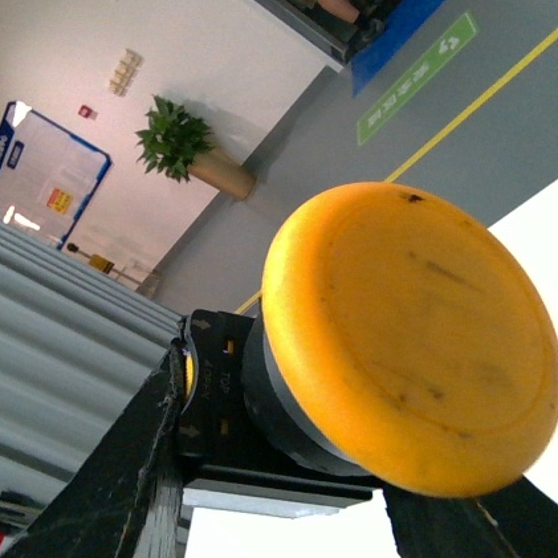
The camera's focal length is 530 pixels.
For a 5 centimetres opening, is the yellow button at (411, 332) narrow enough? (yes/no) yes
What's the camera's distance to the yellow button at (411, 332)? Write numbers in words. six centimetres
